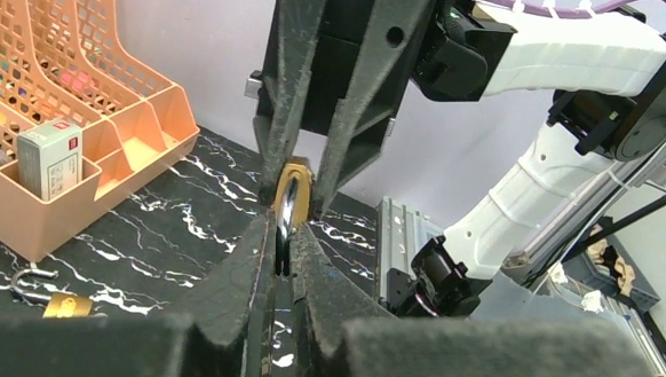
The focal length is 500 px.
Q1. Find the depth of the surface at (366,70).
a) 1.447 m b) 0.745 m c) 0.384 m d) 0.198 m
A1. d

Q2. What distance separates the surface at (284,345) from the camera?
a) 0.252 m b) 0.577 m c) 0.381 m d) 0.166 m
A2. b

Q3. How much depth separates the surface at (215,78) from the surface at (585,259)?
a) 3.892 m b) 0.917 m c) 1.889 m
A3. c

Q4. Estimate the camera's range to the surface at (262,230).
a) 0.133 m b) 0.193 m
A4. a

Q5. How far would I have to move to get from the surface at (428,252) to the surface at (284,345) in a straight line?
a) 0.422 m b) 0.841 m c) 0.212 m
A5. c

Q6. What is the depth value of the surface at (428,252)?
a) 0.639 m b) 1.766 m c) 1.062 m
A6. a

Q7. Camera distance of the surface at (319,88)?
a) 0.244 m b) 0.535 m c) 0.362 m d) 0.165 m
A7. a

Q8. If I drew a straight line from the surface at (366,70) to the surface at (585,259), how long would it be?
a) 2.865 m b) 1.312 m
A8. a

